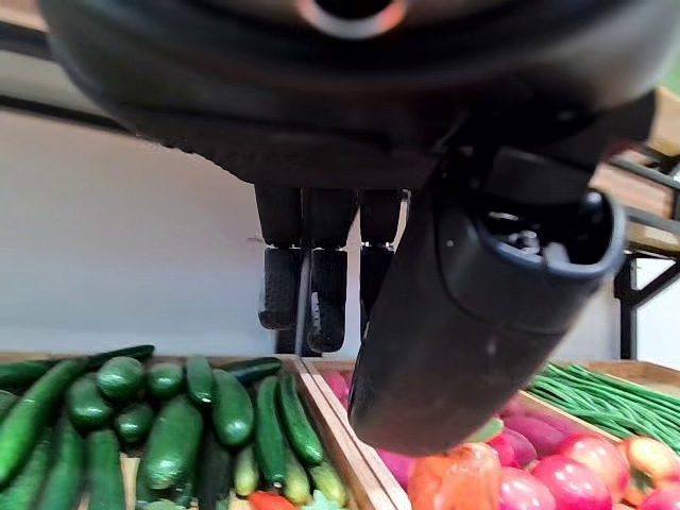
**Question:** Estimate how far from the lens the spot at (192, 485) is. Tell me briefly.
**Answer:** Around 0.306 meters.

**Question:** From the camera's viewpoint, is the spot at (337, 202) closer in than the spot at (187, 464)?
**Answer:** yes

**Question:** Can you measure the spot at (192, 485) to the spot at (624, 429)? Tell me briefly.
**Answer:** The distance is about 0.592 meters.

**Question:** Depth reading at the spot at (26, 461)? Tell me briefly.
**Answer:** I'd say 0.286 meters.

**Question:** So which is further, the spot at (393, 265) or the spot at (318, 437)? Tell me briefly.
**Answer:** Farther: the spot at (318, 437)

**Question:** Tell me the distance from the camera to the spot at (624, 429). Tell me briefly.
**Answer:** Looks like 0.490 meters.

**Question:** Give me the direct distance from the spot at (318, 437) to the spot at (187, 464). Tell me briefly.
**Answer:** Best guess: 0.146 meters.

